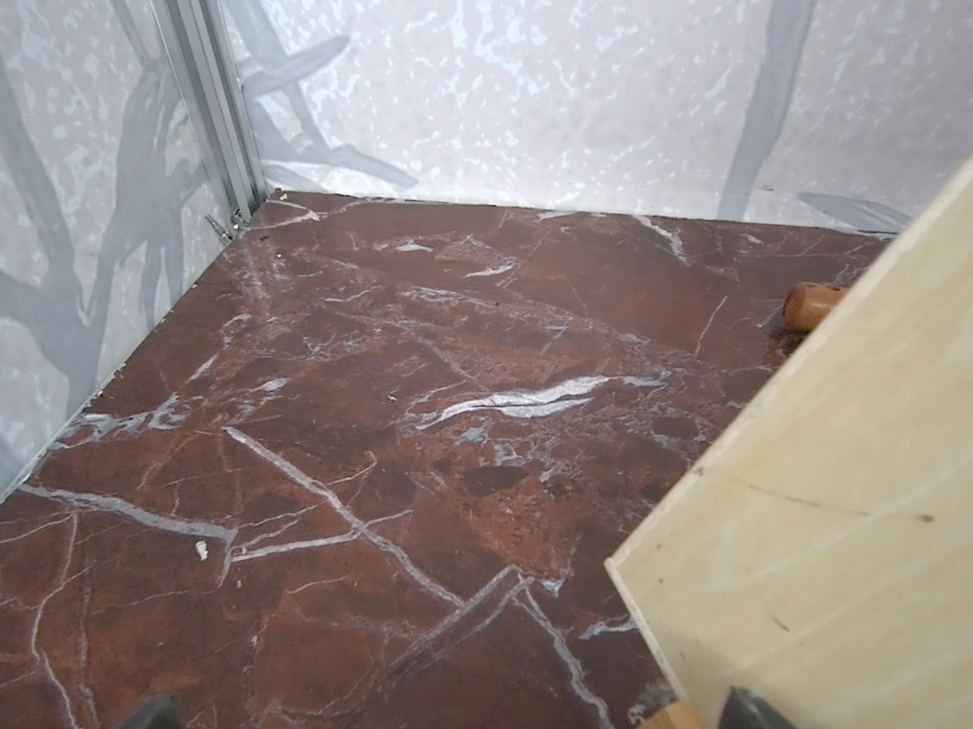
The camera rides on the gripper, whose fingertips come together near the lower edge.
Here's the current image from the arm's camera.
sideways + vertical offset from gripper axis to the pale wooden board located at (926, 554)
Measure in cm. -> Right 7.5 cm, then up 3.2 cm
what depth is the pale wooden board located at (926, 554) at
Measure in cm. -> About 8.4 cm
